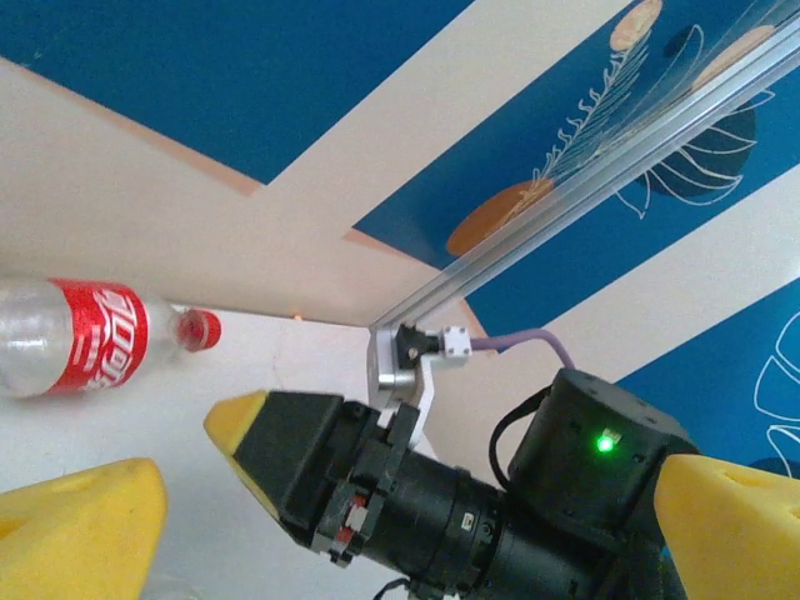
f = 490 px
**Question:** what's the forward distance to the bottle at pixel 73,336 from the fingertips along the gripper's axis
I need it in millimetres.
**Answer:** 151 millimetres

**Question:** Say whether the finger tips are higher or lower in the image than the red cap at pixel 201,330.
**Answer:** lower

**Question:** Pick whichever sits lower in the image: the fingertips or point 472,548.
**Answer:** point 472,548

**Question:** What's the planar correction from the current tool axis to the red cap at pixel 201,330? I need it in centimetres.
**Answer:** 14.6 centimetres left / 10.1 centimetres down

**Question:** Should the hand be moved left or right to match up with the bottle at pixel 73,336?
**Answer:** left

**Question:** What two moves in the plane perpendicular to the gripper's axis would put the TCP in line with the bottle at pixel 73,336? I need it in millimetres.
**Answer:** 174 millimetres left / 56 millimetres down

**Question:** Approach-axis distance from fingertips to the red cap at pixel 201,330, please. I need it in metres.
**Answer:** 0.238 metres

